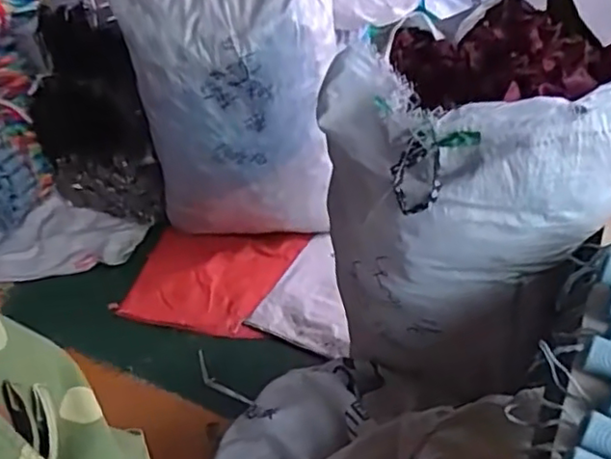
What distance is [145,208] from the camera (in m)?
1.901

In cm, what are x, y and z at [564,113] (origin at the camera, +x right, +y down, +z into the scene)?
(29.0, -12.6, 71.7)

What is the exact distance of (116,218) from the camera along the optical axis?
1.961 m

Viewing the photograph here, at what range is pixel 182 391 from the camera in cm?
152.1

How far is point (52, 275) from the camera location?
1.786 metres

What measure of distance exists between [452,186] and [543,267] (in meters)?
0.168

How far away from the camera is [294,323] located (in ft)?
5.479

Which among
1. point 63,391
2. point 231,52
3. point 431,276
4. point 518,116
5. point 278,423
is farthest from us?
point 231,52

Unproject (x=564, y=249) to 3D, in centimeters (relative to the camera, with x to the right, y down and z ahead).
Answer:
(32.8, 2.7, 78.8)

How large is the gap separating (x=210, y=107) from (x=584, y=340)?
1.228 metres

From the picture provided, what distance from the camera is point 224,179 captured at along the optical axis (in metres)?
1.744

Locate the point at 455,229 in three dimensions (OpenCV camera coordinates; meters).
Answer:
(0.191, 0.003, 0.799)

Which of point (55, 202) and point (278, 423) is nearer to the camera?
point (278, 423)

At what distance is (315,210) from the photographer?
5.936 feet

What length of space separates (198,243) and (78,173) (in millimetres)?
407

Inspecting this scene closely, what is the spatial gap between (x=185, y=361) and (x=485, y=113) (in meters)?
1.084

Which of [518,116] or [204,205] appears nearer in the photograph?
[518,116]

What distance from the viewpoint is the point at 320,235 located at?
1884mm

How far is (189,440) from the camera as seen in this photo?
1419mm

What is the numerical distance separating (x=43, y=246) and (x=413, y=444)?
1358 millimetres

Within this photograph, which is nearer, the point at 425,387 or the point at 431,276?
the point at 431,276

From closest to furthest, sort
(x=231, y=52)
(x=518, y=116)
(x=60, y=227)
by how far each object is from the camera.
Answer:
(x=518, y=116)
(x=231, y=52)
(x=60, y=227)

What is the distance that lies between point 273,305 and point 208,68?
622 mm
